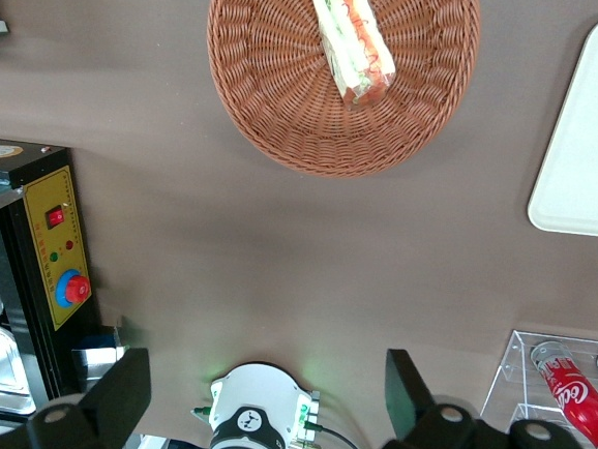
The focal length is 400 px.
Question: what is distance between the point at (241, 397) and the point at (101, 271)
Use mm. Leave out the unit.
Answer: 316

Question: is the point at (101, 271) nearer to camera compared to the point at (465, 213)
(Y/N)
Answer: N

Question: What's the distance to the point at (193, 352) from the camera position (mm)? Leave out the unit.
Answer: 736

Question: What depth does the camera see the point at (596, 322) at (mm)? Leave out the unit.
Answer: 605

